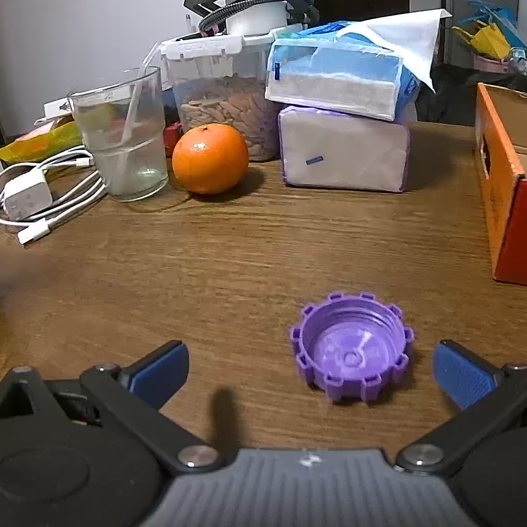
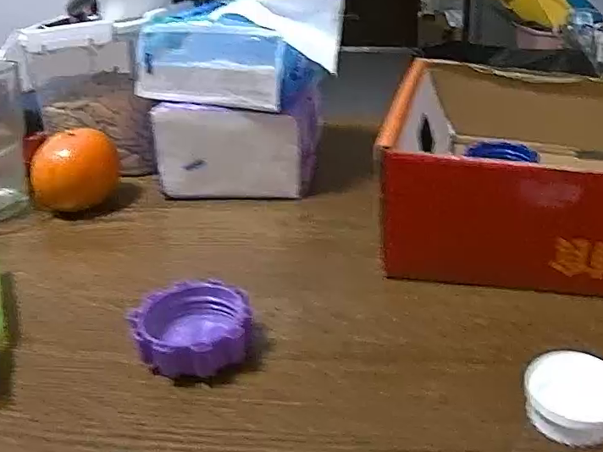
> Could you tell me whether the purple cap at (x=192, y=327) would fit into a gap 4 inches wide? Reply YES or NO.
YES
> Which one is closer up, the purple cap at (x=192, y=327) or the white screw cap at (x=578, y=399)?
white screw cap
